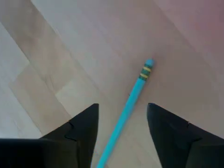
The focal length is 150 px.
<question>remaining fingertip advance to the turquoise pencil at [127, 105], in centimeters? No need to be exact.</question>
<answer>4 cm</answer>
